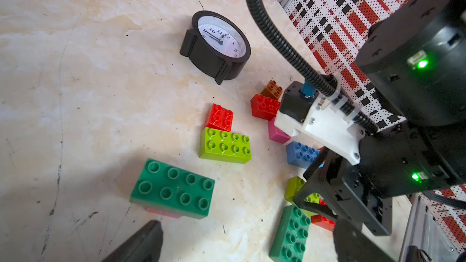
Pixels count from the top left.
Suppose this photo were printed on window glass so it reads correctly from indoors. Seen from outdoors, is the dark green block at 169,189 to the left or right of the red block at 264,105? right
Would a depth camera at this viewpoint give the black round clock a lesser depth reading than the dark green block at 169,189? no
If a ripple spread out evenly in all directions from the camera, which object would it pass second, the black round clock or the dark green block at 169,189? the black round clock
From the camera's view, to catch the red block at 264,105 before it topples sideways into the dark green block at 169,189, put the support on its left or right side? left
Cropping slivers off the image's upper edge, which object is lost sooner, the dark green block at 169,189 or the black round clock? the black round clock
